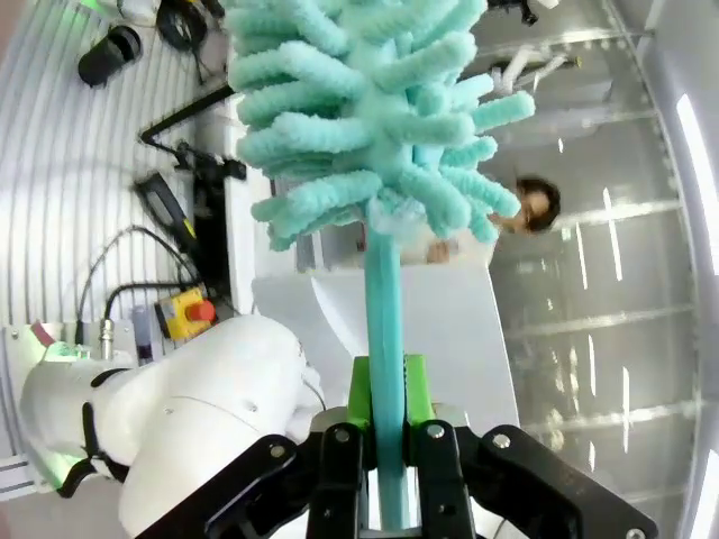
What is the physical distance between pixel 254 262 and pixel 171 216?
0.192 m

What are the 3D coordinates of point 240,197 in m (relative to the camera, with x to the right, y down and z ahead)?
(-0.242, -0.159, 0.791)

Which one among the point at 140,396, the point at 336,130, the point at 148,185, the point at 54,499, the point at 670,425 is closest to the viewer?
the point at 336,130

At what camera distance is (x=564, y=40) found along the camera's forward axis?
2.274 m

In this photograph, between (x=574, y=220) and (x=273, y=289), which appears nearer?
(x=273, y=289)

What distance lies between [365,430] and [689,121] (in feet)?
9.072

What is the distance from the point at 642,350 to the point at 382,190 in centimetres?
255.9

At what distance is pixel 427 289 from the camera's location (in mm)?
529

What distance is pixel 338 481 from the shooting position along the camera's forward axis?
0.086 m

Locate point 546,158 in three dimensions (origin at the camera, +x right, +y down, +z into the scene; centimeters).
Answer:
(122.0, -76.6, 241.4)

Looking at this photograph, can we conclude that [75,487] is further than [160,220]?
No

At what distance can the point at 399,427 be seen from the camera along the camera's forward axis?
0.368 feet

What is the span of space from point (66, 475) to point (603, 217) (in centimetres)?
269.2

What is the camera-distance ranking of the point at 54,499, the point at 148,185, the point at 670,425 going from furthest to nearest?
1. the point at 670,425
2. the point at 148,185
3. the point at 54,499

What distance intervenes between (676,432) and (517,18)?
117.63 inches

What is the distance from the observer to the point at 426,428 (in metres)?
0.104

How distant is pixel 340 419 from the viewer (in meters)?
0.114

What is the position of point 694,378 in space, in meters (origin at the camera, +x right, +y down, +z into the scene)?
(2.010, 0.622, 1.804)

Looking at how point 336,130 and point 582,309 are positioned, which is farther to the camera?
point 582,309

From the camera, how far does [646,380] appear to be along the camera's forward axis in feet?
6.425

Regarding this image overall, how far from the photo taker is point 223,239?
828mm

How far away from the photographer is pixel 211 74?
83.6 centimetres

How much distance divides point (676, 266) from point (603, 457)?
1.247m
